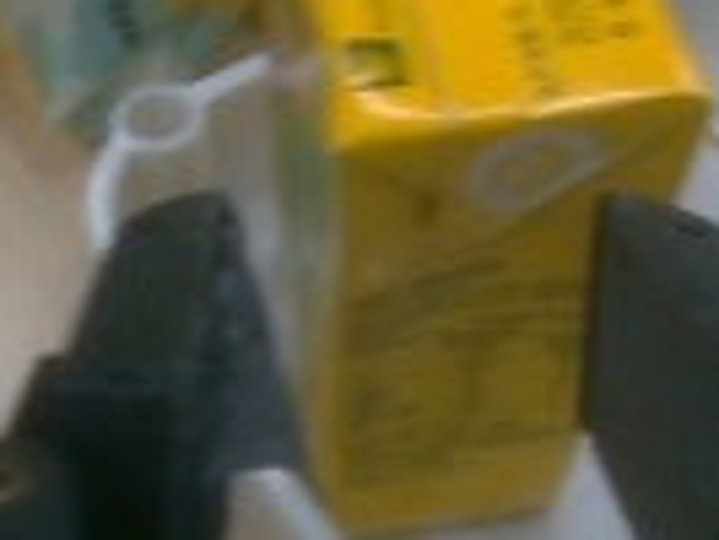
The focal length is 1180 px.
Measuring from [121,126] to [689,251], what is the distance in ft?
0.456

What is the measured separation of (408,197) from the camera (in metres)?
0.127

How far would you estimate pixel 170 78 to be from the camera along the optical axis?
0.240 metres

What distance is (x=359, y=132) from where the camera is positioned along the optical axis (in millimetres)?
119

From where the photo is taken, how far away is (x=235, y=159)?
0.231 m

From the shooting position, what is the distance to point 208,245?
92 millimetres

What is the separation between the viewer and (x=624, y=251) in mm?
93

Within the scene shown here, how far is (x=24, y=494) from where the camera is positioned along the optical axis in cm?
6.6

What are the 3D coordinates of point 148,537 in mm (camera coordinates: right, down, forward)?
(-13, 16, 73)

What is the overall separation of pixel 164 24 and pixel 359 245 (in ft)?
0.377

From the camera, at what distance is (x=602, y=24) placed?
127 millimetres

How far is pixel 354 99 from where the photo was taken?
0.121 metres

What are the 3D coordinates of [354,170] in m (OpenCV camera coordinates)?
(-0.001, -0.010, 0.122)

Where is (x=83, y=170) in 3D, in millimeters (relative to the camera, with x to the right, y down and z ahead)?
(-60, -22, 252)
